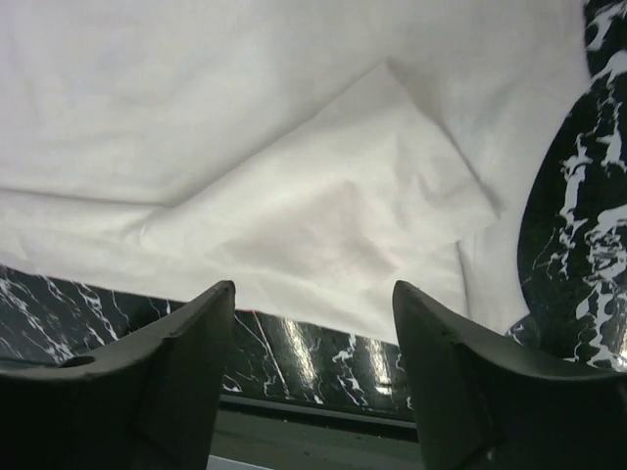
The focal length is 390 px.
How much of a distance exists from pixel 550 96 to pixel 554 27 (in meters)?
0.03

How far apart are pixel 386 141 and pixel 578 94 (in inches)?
3.65

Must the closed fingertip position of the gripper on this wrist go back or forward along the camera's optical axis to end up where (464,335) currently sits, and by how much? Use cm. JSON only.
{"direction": "back", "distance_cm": 5.9}

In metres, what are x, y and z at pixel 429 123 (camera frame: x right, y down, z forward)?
(0.060, -0.062, 0.204)

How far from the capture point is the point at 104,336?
45.6cm

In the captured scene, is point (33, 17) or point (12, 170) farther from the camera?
point (12, 170)

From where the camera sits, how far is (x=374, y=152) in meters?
0.22

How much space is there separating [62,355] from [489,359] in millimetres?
614

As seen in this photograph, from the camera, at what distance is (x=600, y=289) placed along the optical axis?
0.746 feet

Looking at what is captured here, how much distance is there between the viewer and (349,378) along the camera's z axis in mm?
352

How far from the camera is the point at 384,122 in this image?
0.695 ft

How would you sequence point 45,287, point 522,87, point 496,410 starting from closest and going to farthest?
point 496,410 → point 522,87 → point 45,287

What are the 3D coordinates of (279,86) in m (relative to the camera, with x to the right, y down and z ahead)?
(-0.022, -0.087, 0.219)

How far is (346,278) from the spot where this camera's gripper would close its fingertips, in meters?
0.14

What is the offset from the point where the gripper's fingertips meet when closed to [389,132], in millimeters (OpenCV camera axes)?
(42, -79, 65)

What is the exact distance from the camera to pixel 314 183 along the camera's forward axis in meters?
0.25

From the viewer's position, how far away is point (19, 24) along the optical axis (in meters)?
0.25

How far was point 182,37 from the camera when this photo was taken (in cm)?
22.0

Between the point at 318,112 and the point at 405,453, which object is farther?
the point at 405,453

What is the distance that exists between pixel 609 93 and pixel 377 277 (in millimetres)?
164

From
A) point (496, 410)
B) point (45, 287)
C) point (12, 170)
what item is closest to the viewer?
point (496, 410)

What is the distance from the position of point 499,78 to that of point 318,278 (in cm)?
17.5

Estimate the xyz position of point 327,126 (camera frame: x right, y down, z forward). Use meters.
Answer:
(0.006, -0.065, 0.223)

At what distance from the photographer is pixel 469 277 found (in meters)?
0.25

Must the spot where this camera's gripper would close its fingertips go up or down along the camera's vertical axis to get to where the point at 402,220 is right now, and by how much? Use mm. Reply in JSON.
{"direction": "up", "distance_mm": 31}

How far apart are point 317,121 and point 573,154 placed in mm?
135

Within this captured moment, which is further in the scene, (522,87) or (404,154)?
(404,154)
